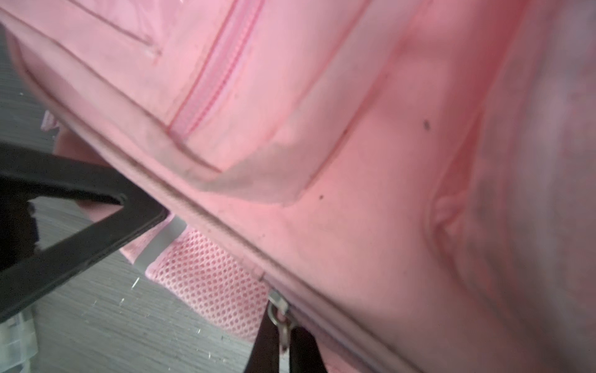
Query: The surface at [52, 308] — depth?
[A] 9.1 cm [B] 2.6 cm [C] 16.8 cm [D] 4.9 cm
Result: [C]
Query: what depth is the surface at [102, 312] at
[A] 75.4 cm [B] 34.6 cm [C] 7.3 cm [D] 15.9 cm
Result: [D]
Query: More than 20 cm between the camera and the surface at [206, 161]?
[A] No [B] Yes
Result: [A]
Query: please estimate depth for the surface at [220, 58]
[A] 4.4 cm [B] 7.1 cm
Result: [B]
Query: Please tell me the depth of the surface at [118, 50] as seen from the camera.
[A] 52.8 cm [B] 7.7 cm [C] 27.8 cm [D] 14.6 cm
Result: [B]
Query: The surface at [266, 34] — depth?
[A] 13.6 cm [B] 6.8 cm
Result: [B]
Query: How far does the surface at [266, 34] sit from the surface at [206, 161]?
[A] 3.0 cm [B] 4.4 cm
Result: [B]
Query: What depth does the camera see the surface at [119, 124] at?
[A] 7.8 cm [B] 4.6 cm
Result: [A]
